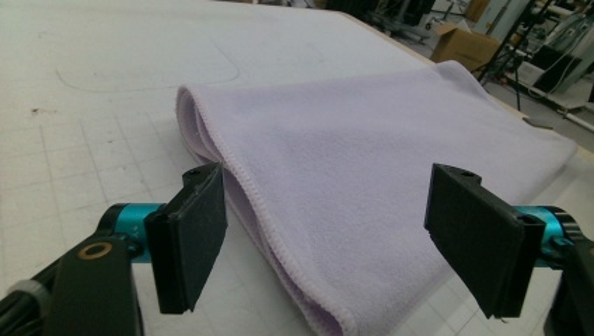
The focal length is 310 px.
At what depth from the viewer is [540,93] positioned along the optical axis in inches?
105.28

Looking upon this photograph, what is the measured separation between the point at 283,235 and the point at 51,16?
324 mm

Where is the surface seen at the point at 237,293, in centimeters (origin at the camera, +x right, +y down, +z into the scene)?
(-2.7, 5.6, 13.6)

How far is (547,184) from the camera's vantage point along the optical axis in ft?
0.935

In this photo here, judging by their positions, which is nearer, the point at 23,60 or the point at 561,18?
the point at 23,60

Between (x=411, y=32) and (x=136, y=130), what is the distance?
11.956 feet

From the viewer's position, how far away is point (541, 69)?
8.736 feet

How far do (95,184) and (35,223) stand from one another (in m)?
0.031

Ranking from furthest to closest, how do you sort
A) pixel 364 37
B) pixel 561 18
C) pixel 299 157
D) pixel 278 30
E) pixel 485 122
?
pixel 561 18 → pixel 364 37 → pixel 278 30 → pixel 485 122 → pixel 299 157

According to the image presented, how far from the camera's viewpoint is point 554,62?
2.645 meters

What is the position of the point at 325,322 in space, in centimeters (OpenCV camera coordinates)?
(1.0, 5.5, 10.8)

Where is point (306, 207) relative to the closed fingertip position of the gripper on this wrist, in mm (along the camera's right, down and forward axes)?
(-5, 15, 55)

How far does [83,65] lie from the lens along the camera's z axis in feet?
0.781

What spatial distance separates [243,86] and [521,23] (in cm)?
334.9

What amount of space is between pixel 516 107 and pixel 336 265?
289.6 centimetres

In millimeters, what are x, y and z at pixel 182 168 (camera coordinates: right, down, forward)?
(-69, 0, 184)

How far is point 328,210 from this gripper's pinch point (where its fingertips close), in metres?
0.062

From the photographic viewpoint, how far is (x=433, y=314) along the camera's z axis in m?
0.154

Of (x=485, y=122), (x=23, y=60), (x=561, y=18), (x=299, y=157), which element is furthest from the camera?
(x=561, y=18)

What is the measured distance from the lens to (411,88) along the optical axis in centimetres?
34.6

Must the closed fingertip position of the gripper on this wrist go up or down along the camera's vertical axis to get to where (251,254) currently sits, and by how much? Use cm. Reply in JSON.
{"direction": "down", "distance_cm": 3.6}

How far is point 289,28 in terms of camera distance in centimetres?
44.0

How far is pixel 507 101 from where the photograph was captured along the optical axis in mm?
2435

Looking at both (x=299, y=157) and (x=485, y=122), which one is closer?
(x=299, y=157)

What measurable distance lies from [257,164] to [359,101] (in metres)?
0.153

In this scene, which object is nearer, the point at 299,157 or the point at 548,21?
the point at 299,157

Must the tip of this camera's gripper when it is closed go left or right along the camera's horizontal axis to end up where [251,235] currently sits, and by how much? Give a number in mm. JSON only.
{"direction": "left", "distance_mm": 33}
